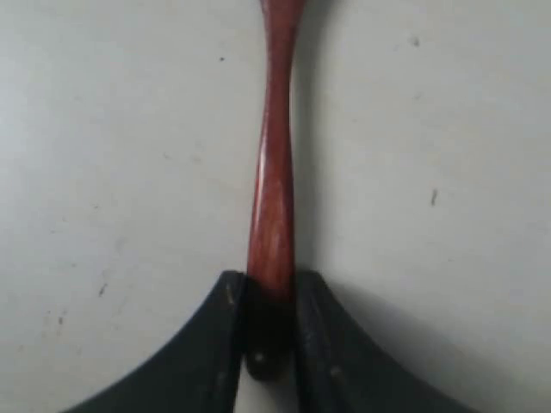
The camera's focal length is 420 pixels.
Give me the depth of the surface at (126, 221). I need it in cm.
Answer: 13 cm
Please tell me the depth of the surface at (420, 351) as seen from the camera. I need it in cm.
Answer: 13 cm
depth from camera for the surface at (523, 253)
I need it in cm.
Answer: 14 cm
